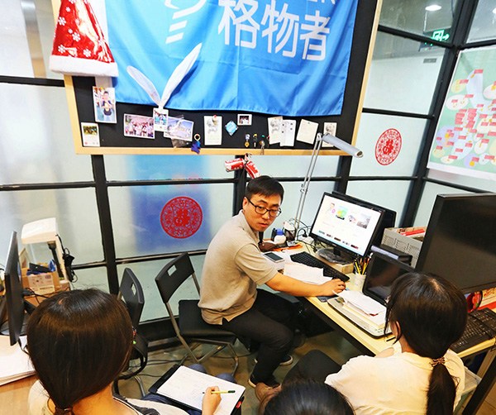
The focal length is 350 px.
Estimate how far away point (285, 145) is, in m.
2.22
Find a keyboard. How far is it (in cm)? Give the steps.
Position in the image: (318, 264)
Opposite edges: (293, 254), (349, 279)
Size in pixels = sqrt((349 - 293)^2 + (279 - 254)^2) = 61 px
Real size: about 35.4 cm
Depth = focal length * real size / size in pixels = 350 * 35.4 / 61 = 203.1 cm
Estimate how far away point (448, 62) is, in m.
2.84
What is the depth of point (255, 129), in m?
2.12
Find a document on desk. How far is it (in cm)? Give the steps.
Position in the image: (305, 273)
Opposite edges: (284, 267), (329, 279)
Size in pixels = sqrt((329 - 284)^2 + (279 - 267)^2) = 47 px
Real size: about 24.6 cm
Depth = focal length * real size / size in pixels = 350 * 24.6 / 47 = 183.2 cm
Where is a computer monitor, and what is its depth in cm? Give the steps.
Position in the image: (345, 225)
Opposite edges: (315, 216), (375, 234)
Size in pixels = sqrt((375 - 315)^2 + (234 - 216)^2) = 63 px
Real size: about 35.4 cm
Depth = focal length * real size / size in pixels = 350 * 35.4 / 63 = 196.7 cm
